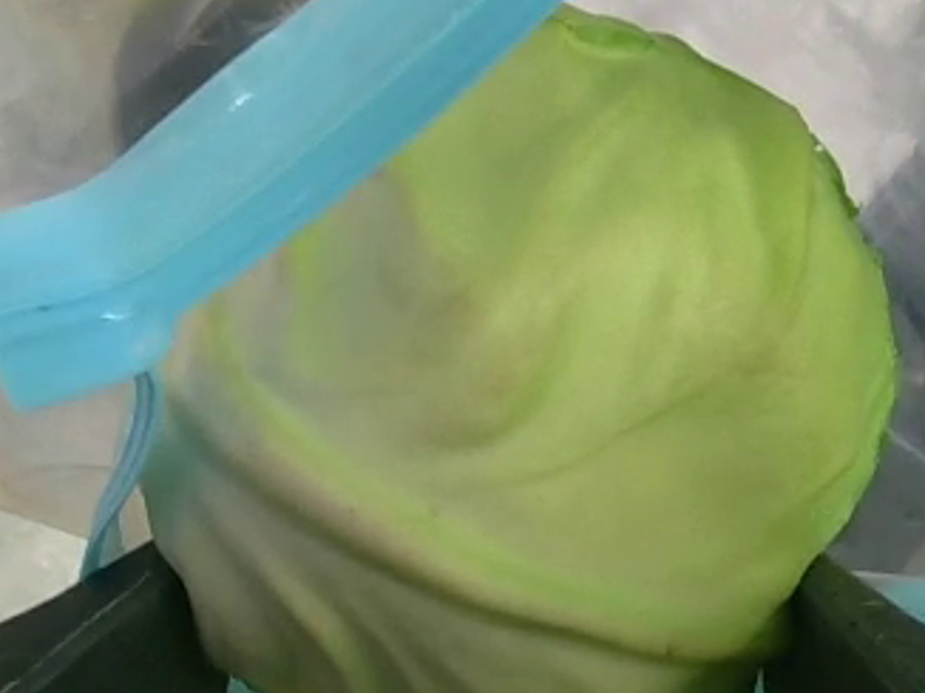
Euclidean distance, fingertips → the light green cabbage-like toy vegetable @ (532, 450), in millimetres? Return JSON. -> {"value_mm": 48}
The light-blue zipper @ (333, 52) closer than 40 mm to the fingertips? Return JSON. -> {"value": false}
